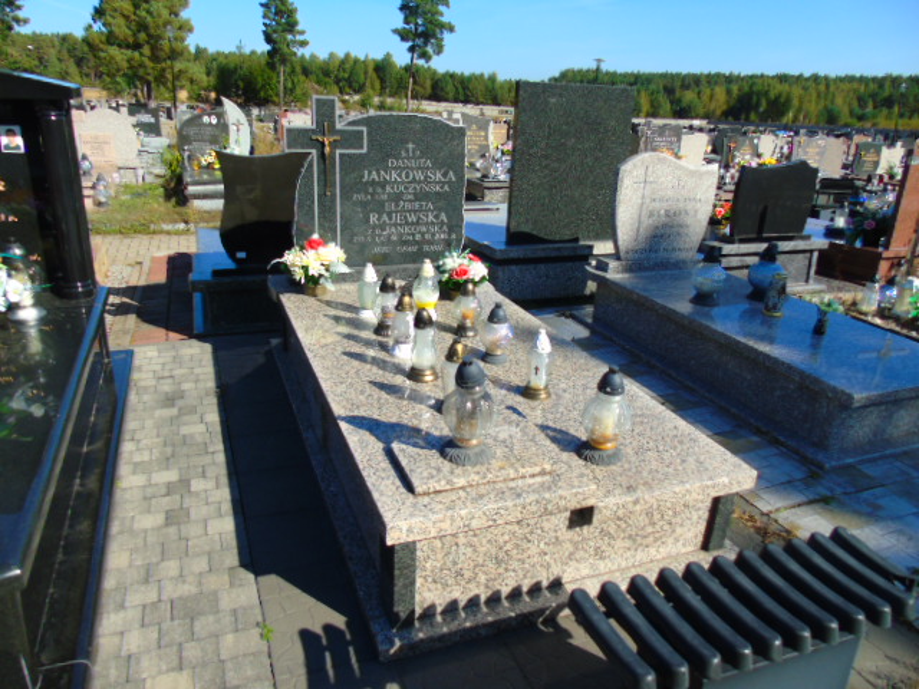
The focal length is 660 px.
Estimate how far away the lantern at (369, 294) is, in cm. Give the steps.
Endpoints: (370, 262), (366, 318)
Physical size ≈ 27.5 cm
Size in pixels = √((370 - 366)² + (318 - 262)²) = 56 px
Depth = focal length × physical size / size in pixels = 660 × 27.5 / 56 = 324.1 cm
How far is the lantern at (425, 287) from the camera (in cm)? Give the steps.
Endpoints: (428, 258), (428, 310)
Physical size ≈ 26.4 cm
Size in pixels = 310 - 258 = 52 px
Depth = focal length × physical size / size in pixels = 660 × 26.4 / 52 = 335.1 cm
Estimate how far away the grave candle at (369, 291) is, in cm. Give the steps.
Endpoints: (370, 262), (366, 318)
Physical size ≈ 27.5 cm
Size in pixels = √((370 - 366)² + (318 - 262)²) = 56 px
Depth = focal length × physical size / size in pixels = 660 × 27.5 / 56 = 324.1 cm
